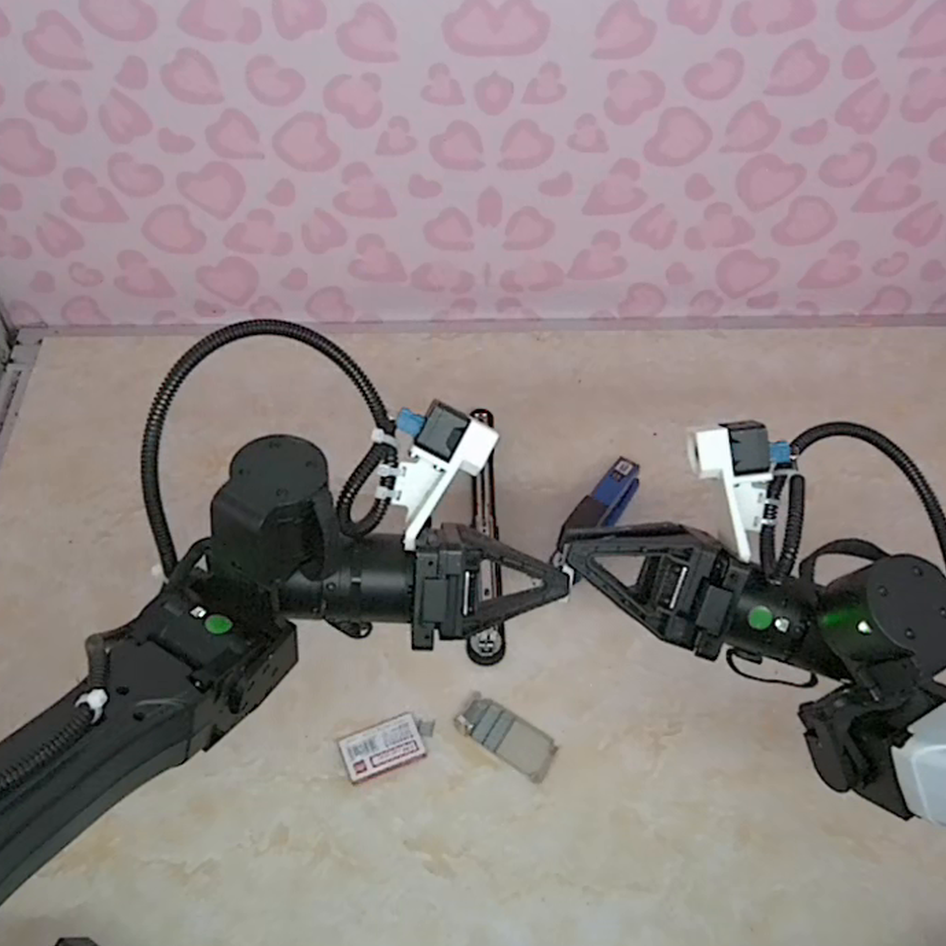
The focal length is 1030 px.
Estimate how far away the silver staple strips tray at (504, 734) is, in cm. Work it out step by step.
Edge pixels: (459, 704), (550, 764)
True size ≈ 9.4 cm
Size in pixels = √((550 - 459)² + (764 - 704)²) = 109 px
Depth = focal length × true size / size in pixels = 1030 × 9.4 / 109 = 88.8 cm
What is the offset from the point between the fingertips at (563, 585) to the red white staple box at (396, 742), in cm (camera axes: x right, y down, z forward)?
-11.7, 17.4, 23.0
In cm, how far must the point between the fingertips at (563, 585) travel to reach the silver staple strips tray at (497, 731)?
30.3
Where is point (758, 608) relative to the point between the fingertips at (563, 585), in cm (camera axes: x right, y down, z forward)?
12.1, 1.2, -1.5
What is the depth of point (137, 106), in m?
1.03
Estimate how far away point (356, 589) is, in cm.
63.0
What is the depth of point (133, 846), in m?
0.85
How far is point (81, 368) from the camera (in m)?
1.20
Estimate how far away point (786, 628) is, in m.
0.65
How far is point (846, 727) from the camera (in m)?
0.64
